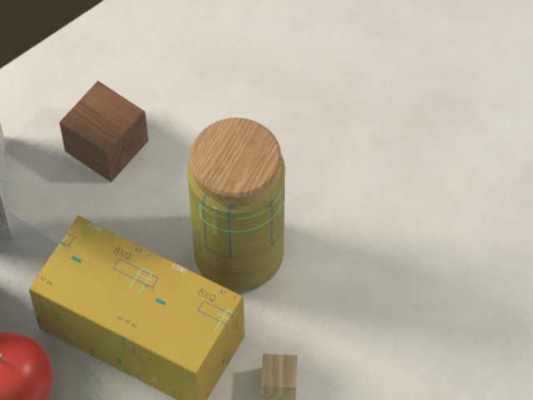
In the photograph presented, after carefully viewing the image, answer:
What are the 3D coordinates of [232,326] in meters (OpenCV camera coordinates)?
(-0.024, 0.089, 1.290)

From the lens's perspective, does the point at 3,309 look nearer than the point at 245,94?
Yes

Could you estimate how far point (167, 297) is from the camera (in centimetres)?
128.0

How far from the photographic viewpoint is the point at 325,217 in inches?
54.72

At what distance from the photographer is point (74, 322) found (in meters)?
1.293

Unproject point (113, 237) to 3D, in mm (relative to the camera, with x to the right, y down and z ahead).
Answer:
(-108, 27, 1302)

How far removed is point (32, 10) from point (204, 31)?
0.655 m

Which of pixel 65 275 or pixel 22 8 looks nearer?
pixel 65 275

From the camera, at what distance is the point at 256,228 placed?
1.272 metres

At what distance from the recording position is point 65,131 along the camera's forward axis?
1383mm

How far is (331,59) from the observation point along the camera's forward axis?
145.7cm

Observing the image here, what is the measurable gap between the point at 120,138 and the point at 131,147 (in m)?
0.028

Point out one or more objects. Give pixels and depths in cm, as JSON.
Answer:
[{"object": "box", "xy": [138, 312], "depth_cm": 127.5}, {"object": "cube", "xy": [279, 377], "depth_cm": 130.1}]

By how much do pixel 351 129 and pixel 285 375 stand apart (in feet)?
0.735

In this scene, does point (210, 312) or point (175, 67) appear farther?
point (175, 67)

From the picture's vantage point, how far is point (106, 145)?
53.80 inches

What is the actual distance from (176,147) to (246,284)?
138mm

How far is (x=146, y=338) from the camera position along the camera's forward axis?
4.150 feet
